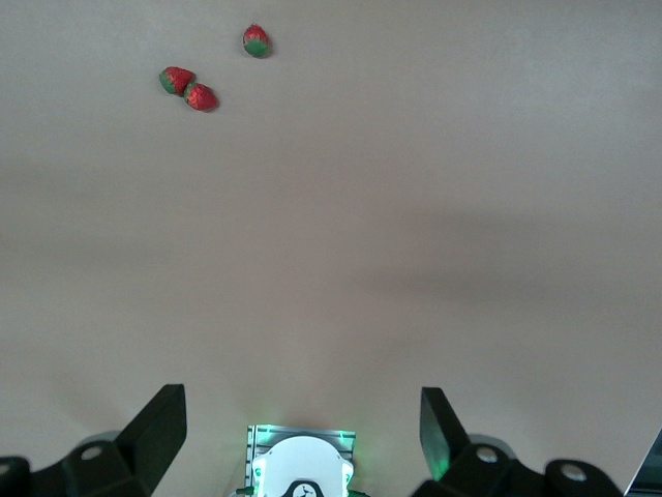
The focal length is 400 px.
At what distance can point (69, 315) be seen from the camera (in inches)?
24.78

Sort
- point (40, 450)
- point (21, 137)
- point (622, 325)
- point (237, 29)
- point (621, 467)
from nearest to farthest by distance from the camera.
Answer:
1. point (237, 29)
2. point (21, 137)
3. point (622, 325)
4. point (40, 450)
5. point (621, 467)

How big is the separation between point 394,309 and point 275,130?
0.327m

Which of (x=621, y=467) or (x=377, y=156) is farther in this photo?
(x=621, y=467)

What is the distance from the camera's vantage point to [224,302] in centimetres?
63.0

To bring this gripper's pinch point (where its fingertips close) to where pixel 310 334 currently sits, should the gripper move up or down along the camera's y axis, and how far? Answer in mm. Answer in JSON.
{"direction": "down", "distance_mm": 79}

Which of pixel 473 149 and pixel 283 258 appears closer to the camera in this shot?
pixel 473 149

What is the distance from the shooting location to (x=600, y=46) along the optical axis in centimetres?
51.3

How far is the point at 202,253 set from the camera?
599 mm

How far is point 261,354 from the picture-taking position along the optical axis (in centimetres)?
66.7

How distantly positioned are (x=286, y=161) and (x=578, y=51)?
409 millimetres

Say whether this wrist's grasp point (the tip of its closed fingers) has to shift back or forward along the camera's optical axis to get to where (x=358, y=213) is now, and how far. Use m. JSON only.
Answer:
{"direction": "forward", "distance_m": 0.421}

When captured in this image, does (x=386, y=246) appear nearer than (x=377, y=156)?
No

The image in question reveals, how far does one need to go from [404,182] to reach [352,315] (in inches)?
8.89

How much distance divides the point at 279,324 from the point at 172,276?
18.2cm

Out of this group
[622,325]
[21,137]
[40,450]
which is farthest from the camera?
[40,450]

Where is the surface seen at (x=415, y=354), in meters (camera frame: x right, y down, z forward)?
(0.138, 0.177, 0.677)

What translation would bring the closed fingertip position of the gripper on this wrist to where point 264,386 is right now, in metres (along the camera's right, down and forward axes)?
(-0.109, 0.176, 0.527)

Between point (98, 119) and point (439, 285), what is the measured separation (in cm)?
54.0

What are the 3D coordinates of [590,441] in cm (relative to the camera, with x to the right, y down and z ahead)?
(49.3, 36.8, 76.2)

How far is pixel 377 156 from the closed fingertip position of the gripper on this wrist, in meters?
0.441

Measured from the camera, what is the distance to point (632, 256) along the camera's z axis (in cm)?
62.4

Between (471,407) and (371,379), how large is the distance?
7.69 inches

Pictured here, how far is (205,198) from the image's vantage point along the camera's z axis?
1.868 ft

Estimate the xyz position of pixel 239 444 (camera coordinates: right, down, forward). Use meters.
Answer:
(-0.175, 0.361, 0.738)

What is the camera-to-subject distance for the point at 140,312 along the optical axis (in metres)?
0.631

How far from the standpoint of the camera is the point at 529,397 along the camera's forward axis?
2.355ft
